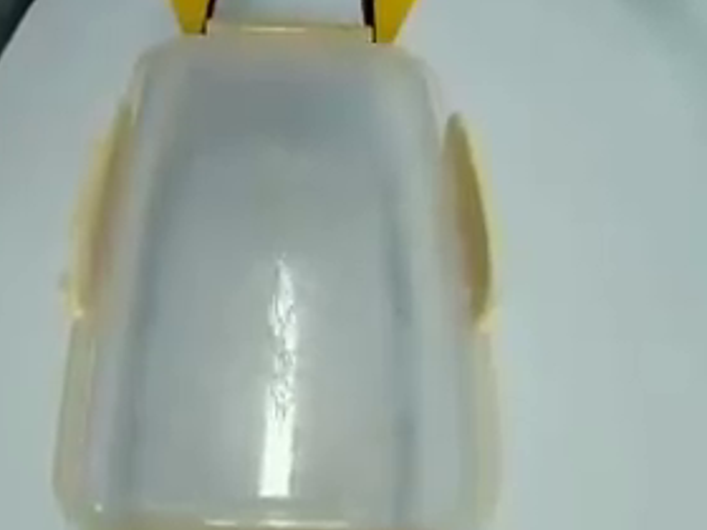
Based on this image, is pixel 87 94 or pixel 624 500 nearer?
pixel 624 500

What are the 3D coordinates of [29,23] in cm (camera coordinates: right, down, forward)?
(-20.5, -17.0, 28.3)

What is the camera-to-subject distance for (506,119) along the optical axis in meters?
0.293

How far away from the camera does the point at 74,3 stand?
0.297 meters

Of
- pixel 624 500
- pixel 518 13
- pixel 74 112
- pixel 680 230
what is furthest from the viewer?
pixel 518 13

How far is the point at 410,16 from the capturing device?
32.9 cm

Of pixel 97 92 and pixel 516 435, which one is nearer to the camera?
pixel 516 435

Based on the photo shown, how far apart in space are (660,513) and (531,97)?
0.241m

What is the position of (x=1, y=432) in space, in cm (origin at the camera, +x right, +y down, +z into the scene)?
(-13.5, 6.3, 16.7)

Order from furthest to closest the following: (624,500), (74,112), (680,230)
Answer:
(680,230)
(74,112)
(624,500)

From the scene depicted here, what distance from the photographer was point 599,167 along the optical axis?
0.953 ft

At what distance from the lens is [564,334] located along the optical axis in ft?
0.758

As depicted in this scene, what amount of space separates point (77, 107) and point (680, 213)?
35.5cm

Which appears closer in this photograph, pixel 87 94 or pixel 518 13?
pixel 87 94

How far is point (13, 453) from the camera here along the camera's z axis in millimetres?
165

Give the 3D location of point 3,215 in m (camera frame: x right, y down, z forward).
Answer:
(-0.162, -0.028, 0.213)

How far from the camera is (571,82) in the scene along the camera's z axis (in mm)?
328

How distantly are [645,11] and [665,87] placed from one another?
5.33 inches

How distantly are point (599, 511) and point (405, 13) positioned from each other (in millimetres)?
212

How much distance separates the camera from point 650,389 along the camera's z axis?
227 mm

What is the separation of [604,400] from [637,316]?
0.172 ft

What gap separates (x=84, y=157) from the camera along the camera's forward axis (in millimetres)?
235

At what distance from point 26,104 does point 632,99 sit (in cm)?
39.0
